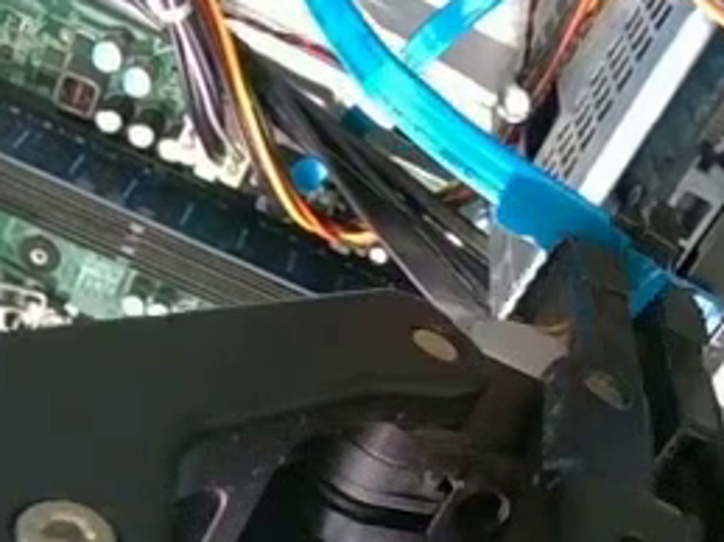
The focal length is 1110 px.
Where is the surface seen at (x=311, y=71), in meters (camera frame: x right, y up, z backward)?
(-0.011, 0.048, -0.283)

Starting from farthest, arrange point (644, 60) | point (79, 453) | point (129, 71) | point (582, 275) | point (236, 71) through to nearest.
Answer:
point (129, 71) > point (236, 71) > point (644, 60) > point (582, 275) > point (79, 453)

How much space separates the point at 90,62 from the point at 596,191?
7.08 inches

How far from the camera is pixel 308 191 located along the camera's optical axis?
11.66 inches

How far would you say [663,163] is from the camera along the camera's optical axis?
0.183 meters

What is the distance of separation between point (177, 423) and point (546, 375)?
0.045m

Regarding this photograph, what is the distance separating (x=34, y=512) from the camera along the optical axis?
0.072m

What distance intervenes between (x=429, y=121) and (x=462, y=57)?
17.3cm

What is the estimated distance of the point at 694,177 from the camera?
0.178 metres

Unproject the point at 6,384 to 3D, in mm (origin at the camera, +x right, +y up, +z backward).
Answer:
(-25, -8, -82)

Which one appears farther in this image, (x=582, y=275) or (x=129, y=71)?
(x=129, y=71)

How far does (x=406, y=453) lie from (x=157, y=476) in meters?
0.032

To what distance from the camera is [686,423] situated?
4.95 inches

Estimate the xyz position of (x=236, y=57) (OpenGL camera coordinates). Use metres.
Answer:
(-0.028, 0.048, -0.268)

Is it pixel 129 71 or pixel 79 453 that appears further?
pixel 129 71

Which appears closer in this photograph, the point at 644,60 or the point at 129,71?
the point at 644,60

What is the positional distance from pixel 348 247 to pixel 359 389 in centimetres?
22.8

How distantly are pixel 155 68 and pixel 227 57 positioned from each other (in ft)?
0.201

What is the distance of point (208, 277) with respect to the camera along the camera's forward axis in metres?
0.339

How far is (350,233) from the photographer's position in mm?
305

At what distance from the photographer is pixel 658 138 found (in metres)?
0.185

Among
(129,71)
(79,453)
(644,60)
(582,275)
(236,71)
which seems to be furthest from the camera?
(129,71)

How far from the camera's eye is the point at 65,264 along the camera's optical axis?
0.356 metres
